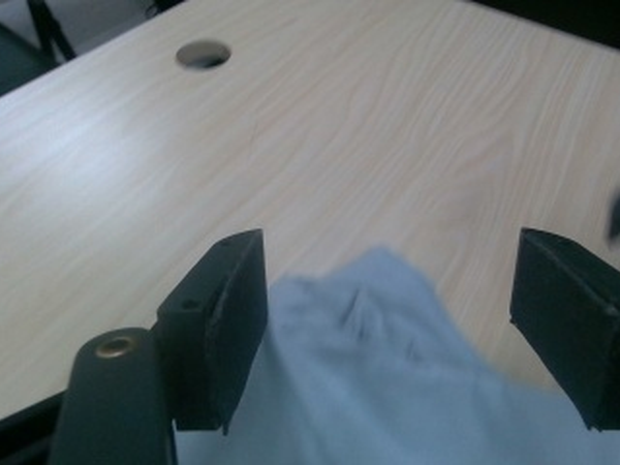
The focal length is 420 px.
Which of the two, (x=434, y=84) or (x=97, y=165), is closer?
(x=97, y=165)

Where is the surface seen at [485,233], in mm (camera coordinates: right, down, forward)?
(116, 1, 269)

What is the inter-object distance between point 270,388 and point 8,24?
1073 mm

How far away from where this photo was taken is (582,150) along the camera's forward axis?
31.8cm

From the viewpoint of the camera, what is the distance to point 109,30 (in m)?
1.54

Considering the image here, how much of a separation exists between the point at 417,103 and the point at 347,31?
12.6 centimetres

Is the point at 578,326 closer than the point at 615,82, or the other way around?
the point at 578,326

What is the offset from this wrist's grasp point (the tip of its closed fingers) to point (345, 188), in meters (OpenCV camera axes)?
(0.006, -0.038, 0.184)

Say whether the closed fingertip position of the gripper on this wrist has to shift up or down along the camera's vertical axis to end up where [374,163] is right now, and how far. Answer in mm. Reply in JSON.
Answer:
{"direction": "up", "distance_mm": 59}

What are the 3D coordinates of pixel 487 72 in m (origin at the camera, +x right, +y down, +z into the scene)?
(0.167, -0.151, 0.381)

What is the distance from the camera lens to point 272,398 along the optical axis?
21.2 centimetres

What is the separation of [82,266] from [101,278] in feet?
0.05

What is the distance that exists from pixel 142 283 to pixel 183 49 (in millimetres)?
250

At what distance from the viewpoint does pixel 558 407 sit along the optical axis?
0.21 meters

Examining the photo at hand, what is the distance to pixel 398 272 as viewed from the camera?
0.25 m

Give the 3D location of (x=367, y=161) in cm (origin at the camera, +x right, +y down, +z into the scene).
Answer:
(4.3, -5.3, 31.3)

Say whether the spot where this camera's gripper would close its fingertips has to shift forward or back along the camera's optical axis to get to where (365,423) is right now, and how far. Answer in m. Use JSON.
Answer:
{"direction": "forward", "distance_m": 0.093}

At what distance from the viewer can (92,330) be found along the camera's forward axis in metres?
0.24

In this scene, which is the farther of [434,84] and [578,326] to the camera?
[434,84]

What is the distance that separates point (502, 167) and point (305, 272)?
0.17 meters

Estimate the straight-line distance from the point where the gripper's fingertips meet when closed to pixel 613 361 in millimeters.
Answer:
58

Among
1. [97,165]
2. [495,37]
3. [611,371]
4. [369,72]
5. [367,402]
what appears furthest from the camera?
[495,37]

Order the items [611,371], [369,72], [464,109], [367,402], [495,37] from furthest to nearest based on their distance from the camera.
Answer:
[495,37] > [369,72] > [464,109] > [367,402] > [611,371]

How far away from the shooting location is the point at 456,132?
13.02 inches

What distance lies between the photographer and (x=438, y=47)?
40.6 centimetres

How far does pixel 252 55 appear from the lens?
0.40 metres

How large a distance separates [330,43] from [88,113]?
0.22 m
